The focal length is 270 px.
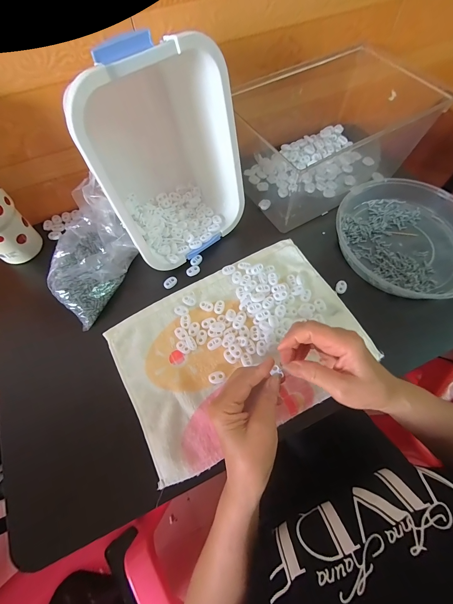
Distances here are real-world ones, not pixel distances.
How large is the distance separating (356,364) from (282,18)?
1.644 ft

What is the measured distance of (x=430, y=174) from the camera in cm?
120.8

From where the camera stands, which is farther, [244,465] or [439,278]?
[439,278]

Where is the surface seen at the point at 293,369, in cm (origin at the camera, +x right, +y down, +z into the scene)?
(7.2, 7.3, 28.5)

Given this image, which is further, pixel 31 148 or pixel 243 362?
pixel 31 148

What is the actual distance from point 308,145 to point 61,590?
115.7 cm

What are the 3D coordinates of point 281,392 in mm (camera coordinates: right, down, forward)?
(74, 122, 357)

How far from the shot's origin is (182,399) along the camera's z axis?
0.349m

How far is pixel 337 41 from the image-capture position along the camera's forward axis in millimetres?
467

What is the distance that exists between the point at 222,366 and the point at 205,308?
0.301 feet

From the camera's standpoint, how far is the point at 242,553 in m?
0.266

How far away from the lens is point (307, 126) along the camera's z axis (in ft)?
2.040

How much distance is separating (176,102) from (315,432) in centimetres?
59.4

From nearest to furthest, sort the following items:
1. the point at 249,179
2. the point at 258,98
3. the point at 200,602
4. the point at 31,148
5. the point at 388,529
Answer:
the point at 388,529
the point at 200,602
the point at 31,148
the point at 249,179
the point at 258,98

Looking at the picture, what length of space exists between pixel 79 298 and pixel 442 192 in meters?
0.618

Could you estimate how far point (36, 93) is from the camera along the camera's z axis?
352mm

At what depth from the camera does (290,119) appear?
62.1cm

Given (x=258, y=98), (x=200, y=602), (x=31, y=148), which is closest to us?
(x=200, y=602)

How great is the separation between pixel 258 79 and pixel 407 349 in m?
0.520

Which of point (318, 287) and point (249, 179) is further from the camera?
point (249, 179)

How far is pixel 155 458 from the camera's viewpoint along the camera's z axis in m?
0.325

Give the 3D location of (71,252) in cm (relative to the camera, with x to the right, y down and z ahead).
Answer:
(-23.8, -7.5, 40.9)

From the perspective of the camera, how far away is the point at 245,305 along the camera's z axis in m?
0.400
